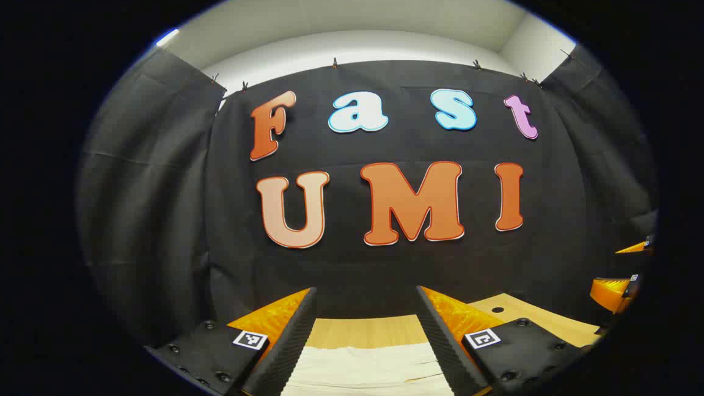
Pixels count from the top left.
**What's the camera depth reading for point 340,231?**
720 millimeters.

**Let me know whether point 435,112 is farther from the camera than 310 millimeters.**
Yes.

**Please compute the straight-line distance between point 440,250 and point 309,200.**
554 millimeters.

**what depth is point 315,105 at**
777 millimeters.

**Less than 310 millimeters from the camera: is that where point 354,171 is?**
No.

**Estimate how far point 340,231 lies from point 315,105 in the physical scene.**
627 millimeters.

